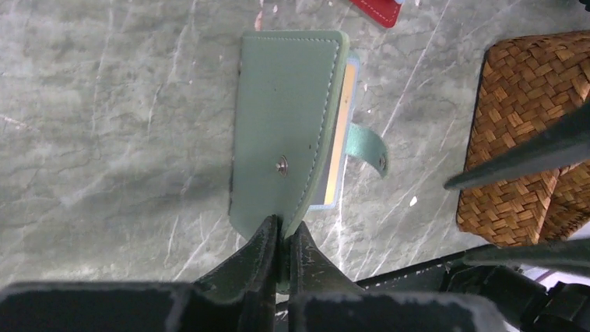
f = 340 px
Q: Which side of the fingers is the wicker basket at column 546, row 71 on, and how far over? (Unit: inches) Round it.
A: 8 inches right.
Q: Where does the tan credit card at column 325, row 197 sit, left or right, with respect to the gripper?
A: Right.
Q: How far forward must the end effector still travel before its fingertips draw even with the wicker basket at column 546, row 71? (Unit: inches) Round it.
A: 6 inches.
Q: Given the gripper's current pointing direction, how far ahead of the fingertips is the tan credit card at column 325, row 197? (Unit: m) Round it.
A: 0.05 metres.
